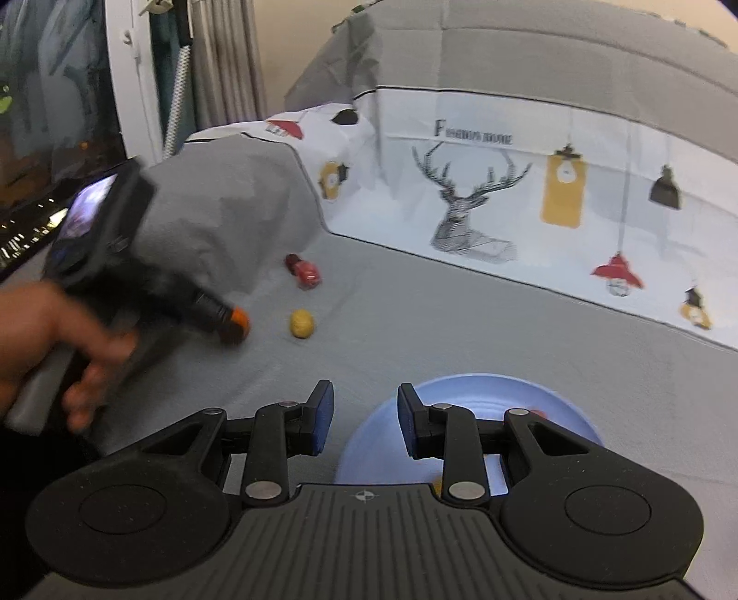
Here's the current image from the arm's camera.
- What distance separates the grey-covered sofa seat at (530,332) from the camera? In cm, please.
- Depth: 33.2 cm.
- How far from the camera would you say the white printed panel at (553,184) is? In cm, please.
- About 43.2 cm.
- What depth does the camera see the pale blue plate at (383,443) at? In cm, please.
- The depth is 24.0 cm.
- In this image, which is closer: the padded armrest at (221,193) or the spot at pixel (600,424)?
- Closer: the spot at pixel (600,424)
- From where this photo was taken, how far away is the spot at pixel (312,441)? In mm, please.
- The spot at pixel (312,441) sits about 93 mm away.
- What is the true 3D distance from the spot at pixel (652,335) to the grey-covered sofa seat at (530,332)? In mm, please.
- I'd say 168 mm.
